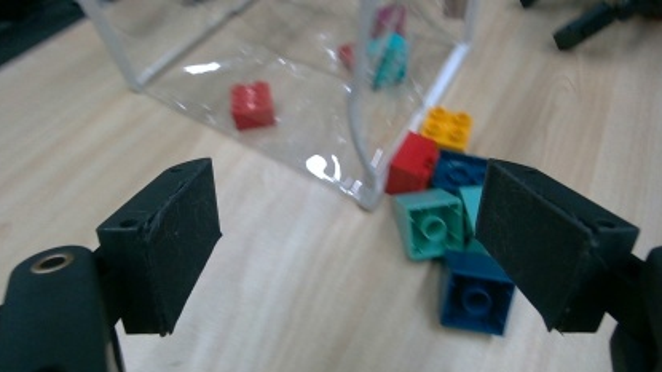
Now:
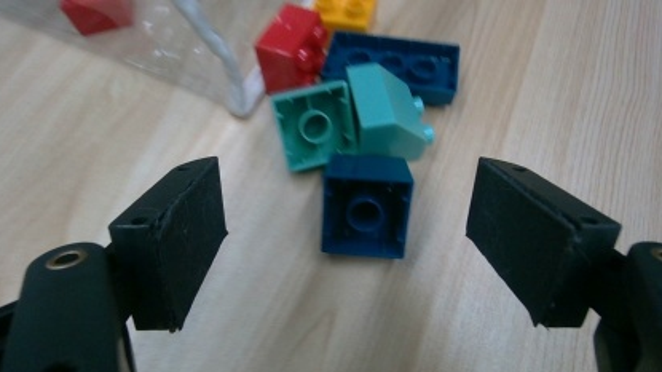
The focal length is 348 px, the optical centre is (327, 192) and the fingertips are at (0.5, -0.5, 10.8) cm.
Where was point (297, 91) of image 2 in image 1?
[417, 198]
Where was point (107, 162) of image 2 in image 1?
[266, 235]
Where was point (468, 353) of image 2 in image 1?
out of view
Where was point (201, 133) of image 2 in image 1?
[336, 219]
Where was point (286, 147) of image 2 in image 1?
[411, 241]
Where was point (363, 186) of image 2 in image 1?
[477, 280]
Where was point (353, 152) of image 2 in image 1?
[459, 248]
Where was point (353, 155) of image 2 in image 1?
[460, 251]
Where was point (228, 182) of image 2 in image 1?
[361, 261]
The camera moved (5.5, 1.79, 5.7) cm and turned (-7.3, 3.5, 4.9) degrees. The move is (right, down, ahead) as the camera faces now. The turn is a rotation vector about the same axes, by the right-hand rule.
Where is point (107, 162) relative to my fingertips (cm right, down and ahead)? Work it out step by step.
Match in image 1: (266, 235)
Lens distortion: small
With the camera's turn undone = (266, 235) rotated by (7.3, -3.5, -4.9) degrees = (246, 197)
Disparity in x = 246 - 107 = 139 px
Pixels from centre = 246 - 327 = -81 px
Depth = (focal length * move right - pixels from centre * move ahead) / disparity = (348 * 5.5 - (-81) * 5.7) / 139 = (1914 - (-461.7)) / 139 = 2375.7 / 139 = 17.1 cm
Right of the camera = (x - centre x) * depth / focal length = (107 - 327) * 17.1 / 348 = -10.8 cm
Down from the camera = (y - centre y) * depth / focal length = (162 - 192) * 17.1 / 348 = -1.5 cm
From the fingertips = (right, down, depth) - fingertips = (-10.8, -1.5, 17.1) - (0.5, -0.5, 10.8) = (-11.3, -1.0, 6.3) cm
Between the fingers? no
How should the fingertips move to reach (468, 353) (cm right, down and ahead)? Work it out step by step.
Match in image 1: out of view, so can't triangulate
Estimated depth: about 12.4 cm
Right of the camera = (x - centre x) * depth / focal length = (468 - 327) * 12.4 / 348 = 5.0 cm
Down from the camera = (y - centre y) * depth / focal length = (353 - 192) * 12.4 / 348 = 5.7 cm
From the fingertips = (right, down, depth) - fingertips = (5.0, 5.7, 12.4) - (0.5, -0.5, 10.8) = (4.5, 6.2, 1.6) cm
Between the fingers? no
